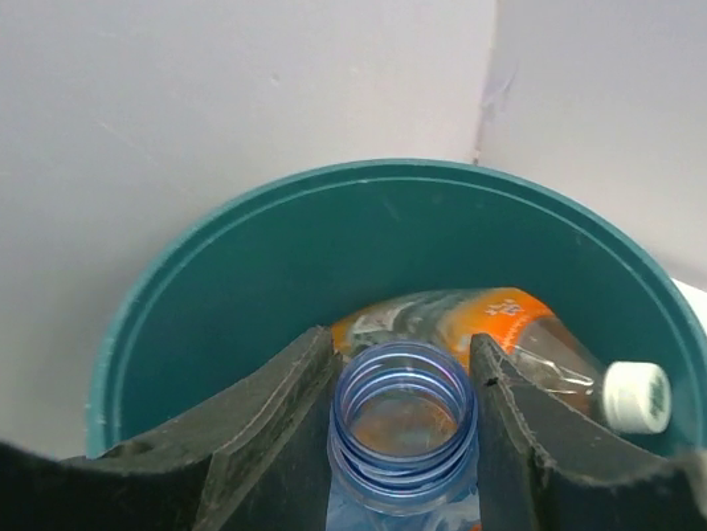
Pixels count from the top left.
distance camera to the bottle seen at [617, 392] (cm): 23.8
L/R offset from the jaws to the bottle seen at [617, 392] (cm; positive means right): 8.6
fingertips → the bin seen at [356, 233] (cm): 18.7
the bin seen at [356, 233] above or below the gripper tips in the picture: above
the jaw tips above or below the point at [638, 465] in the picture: above
